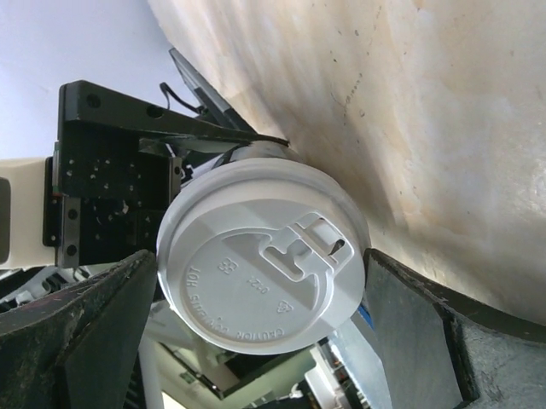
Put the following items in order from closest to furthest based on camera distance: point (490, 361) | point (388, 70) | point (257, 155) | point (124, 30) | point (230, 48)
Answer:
point (490, 361) → point (388, 70) → point (257, 155) → point (230, 48) → point (124, 30)

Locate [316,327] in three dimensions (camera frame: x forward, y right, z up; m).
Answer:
(0.152, 0.018, -0.051)

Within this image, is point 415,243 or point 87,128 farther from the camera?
point 87,128

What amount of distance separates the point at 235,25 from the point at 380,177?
12.8cm

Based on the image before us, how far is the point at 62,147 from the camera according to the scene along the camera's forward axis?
0.627 ft

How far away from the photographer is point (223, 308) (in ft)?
0.485

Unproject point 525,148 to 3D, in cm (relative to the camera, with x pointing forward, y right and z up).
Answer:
(6.8, 4.7, 1.0)

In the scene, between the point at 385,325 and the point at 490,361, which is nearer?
the point at 490,361

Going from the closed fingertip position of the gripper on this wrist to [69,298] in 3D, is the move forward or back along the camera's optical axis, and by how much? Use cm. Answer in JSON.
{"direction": "back", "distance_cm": 5.8}

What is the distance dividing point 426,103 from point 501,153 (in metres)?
0.022

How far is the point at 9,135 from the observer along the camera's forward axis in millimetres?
686

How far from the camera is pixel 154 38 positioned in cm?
70.3

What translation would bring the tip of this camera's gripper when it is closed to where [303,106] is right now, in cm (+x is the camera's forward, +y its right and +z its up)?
(2.3, 2.0, 6.7)

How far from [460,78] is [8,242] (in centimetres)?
20.9

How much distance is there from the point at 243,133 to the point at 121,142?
72 mm

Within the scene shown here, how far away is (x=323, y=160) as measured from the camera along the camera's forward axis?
187 mm

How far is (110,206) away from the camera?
21.9 cm

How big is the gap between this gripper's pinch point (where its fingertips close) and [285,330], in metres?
0.033

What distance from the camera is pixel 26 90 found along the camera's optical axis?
2.166 ft

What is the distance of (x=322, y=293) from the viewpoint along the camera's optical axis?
0.482 ft

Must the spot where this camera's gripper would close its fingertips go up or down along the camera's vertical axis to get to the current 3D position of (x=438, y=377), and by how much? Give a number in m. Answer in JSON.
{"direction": "down", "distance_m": 0.019}

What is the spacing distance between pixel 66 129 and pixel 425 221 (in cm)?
18.0

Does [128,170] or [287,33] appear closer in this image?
[287,33]

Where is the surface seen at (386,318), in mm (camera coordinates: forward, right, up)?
(120, 37, -37)

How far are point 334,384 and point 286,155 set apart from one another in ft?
2.871

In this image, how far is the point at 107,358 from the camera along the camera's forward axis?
0.101 metres

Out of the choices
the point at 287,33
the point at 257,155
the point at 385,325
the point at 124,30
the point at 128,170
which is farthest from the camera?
the point at 124,30
